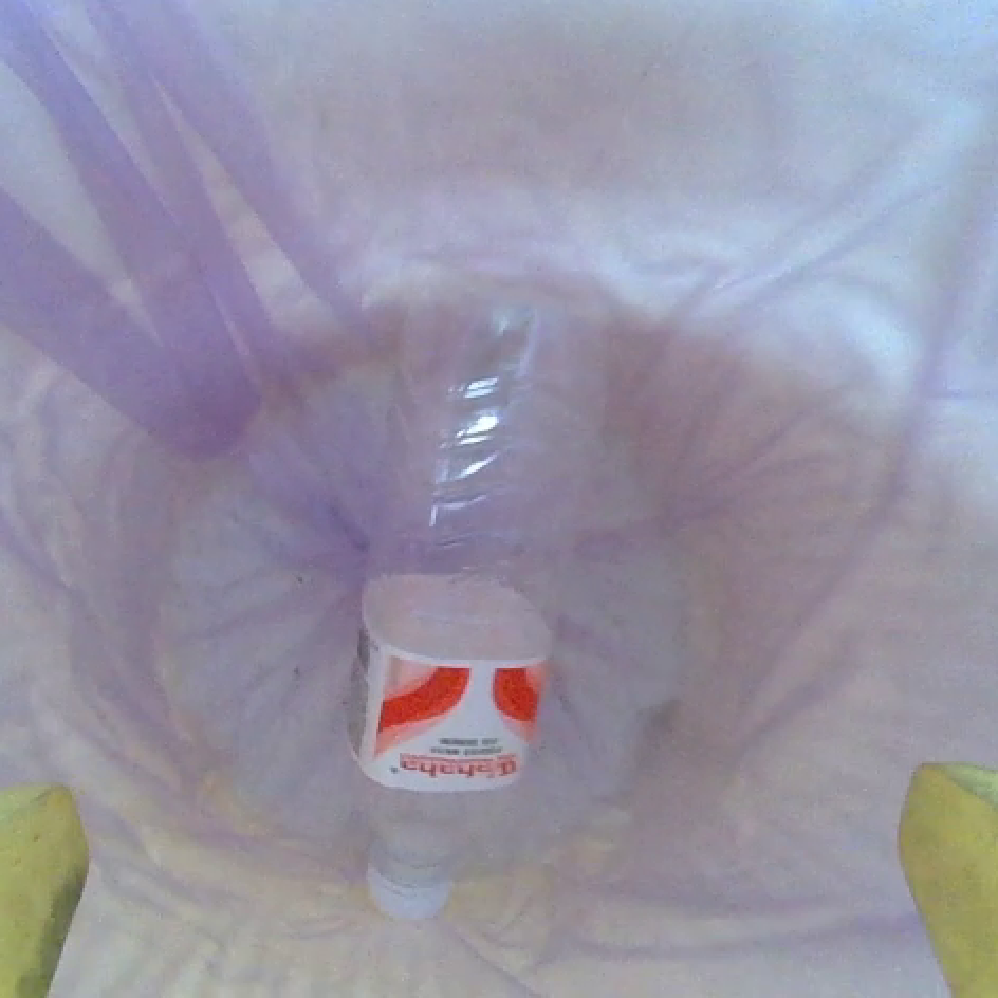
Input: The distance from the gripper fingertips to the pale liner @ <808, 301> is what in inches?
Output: 5.9 in in a straight line.
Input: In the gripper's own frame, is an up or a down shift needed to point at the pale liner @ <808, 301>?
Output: Move up.
